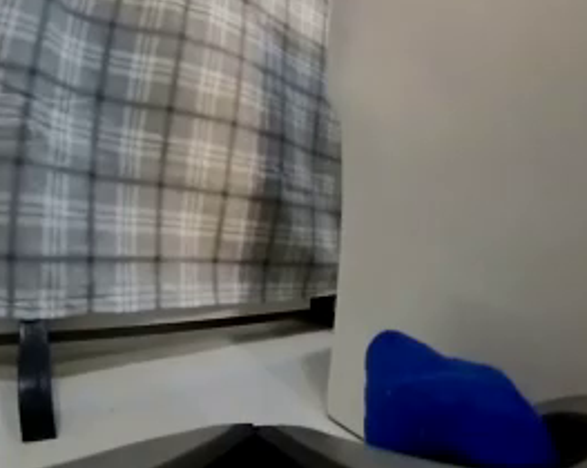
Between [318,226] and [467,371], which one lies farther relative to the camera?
[318,226]

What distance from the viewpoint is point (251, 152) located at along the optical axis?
15.00 inches

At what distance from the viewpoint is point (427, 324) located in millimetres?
211

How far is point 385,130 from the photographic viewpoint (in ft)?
0.763

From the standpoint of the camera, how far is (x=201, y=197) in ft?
1.161

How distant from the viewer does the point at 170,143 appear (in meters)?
0.328

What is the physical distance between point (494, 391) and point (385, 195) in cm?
14.1

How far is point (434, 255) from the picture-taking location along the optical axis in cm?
21.0

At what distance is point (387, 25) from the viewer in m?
0.227

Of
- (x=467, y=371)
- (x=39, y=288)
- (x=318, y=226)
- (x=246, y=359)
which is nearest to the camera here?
(x=467, y=371)

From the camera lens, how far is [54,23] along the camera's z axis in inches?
9.12

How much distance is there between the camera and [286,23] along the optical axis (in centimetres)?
41.1

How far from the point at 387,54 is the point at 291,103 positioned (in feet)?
0.691

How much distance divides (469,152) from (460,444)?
0.157 meters

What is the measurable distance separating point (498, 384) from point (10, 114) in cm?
36.4

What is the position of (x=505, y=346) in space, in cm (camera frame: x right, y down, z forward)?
(12.3, 6.2, 17.6)

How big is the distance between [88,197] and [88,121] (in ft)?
0.239

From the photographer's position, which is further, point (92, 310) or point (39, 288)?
point (92, 310)

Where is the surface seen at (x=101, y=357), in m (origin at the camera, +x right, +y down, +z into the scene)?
(-0.191, 0.124, 0.290)

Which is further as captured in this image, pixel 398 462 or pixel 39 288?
pixel 39 288

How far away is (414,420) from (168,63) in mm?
362

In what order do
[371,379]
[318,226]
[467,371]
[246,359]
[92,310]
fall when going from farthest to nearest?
[318,226], [246,359], [92,310], [371,379], [467,371]

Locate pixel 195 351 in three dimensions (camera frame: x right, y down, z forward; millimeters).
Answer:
(-110, 134, 357)
